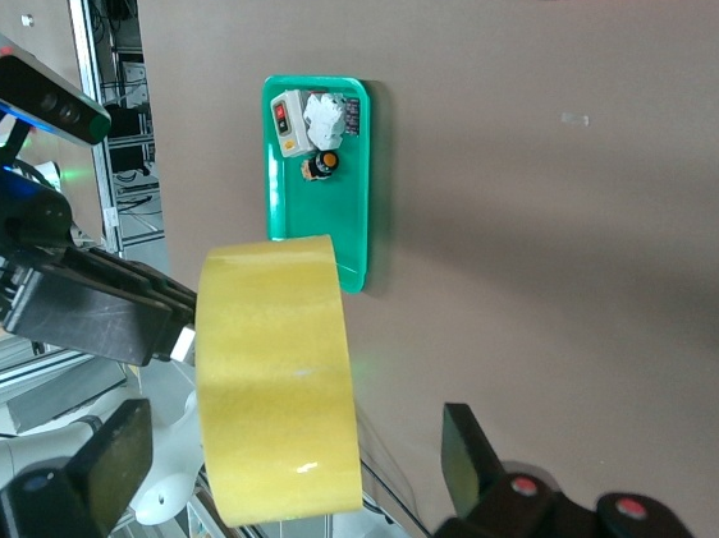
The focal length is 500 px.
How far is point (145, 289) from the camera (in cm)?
23.3
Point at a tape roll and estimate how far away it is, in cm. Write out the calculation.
Position in the image: (273, 378)
Edges: (198, 390), (349, 373)
Size in pixels = √((349 − 198)² + (390 − 373)²) = 152 px
Actual size ≈ 4.8 cm
Depth = focal length × actual size ÷ size in pixels = 500 × 4.8 ÷ 152 = 15.8 cm
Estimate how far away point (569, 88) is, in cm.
50.0
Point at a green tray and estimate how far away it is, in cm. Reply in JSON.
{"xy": [329, 206], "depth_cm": 83.0}
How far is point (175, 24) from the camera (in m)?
1.13
